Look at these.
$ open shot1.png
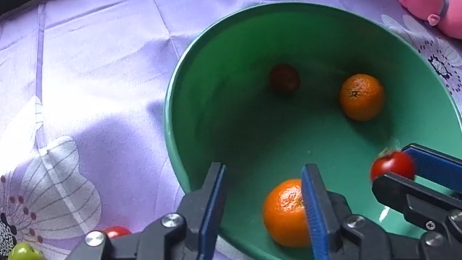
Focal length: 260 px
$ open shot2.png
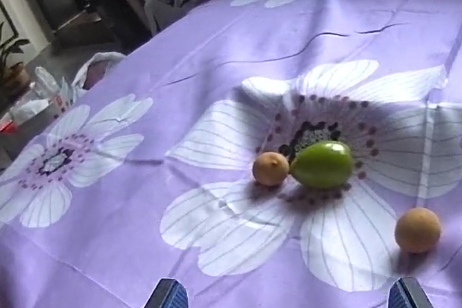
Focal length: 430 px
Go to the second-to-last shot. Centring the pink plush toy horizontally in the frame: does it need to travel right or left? left
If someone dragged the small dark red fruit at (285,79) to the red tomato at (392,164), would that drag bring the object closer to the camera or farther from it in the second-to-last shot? closer
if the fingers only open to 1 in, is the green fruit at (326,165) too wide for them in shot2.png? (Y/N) Y.
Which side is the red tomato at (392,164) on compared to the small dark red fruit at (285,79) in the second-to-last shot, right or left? right
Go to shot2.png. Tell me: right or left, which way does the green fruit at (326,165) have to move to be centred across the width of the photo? left
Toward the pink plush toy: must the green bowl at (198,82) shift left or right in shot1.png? right
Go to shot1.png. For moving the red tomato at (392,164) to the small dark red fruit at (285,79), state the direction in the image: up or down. up
